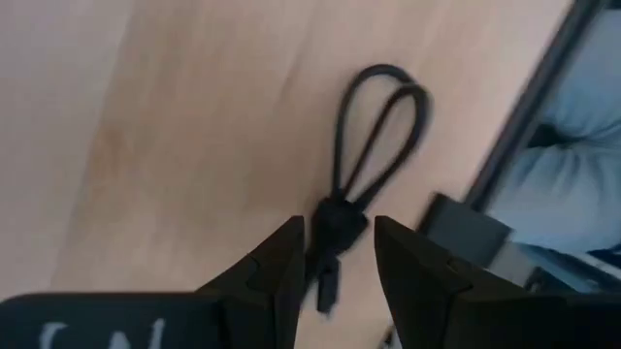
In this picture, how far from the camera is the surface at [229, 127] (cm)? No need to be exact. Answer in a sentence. It's about 11 cm away.
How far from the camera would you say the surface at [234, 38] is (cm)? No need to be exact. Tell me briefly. Around 10 cm.
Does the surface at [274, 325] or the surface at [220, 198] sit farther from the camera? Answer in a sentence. I'd go with the surface at [220, 198].
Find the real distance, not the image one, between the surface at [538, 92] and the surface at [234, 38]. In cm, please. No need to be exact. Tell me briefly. About 14 cm.
